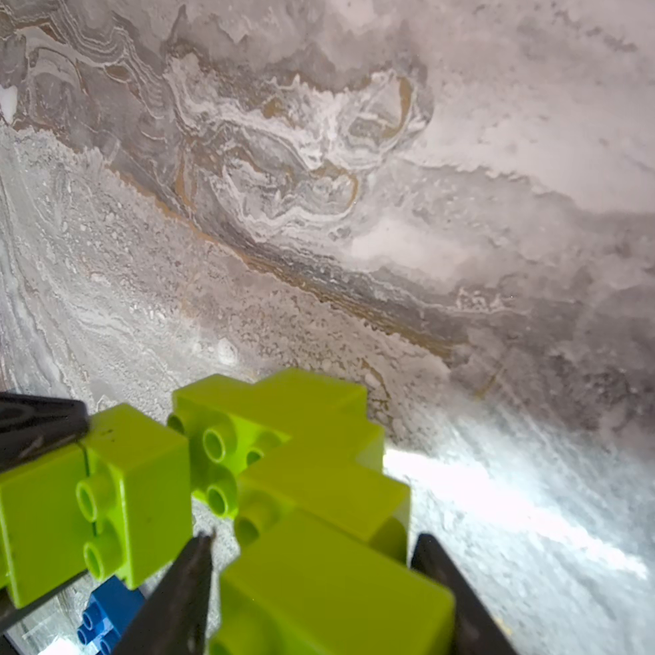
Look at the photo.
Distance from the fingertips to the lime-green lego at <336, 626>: 3.1 centimetres.
